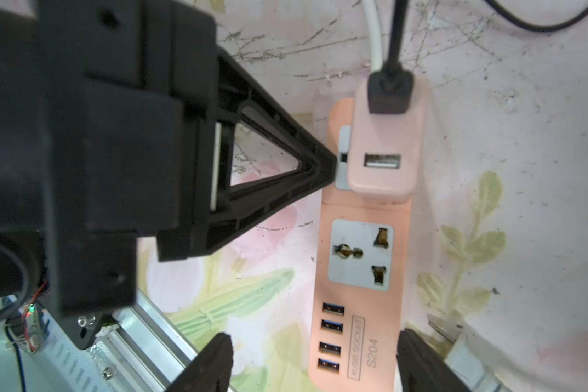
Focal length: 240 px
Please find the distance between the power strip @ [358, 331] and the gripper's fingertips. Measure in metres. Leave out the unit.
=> 0.049
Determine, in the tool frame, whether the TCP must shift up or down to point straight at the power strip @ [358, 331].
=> down
